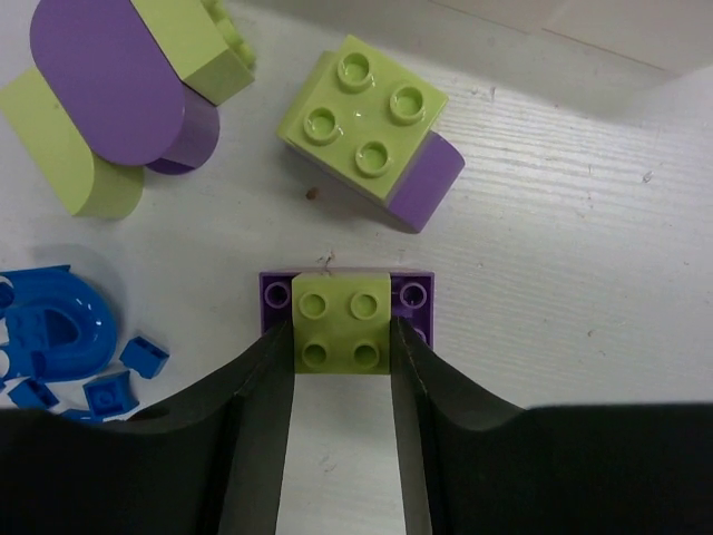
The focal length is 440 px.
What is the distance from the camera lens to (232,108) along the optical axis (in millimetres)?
172

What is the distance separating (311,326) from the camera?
13.9 centimetres

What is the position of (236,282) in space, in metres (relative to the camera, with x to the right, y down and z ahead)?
(-0.049, 0.005, 0.179)

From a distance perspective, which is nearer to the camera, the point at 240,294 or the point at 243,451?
the point at 243,451

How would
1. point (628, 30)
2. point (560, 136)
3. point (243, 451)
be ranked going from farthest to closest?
point (560, 136), point (628, 30), point (243, 451)

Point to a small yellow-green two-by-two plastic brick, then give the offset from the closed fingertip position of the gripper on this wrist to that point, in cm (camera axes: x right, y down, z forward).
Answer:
(340,323), offset (-0.1, -0.3, -1.0)

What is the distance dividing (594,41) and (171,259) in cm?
17.9

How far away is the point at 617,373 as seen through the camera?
6.94 inches

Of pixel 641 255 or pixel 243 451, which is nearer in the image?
pixel 243 451

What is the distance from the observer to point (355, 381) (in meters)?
0.181

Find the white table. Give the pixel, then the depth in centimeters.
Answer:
(580, 279), 17.3 centimeters

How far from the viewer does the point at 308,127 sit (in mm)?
113

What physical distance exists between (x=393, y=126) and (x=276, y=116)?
74 mm

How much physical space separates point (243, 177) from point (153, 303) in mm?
64

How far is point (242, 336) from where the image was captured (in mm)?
181

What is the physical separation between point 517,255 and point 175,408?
0.455ft

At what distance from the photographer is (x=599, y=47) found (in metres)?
0.158

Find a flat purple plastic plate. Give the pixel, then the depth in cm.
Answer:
(416, 292), 15.5 cm

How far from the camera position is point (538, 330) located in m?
0.176

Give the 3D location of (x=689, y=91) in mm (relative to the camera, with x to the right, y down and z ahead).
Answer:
(124, -67, 164)
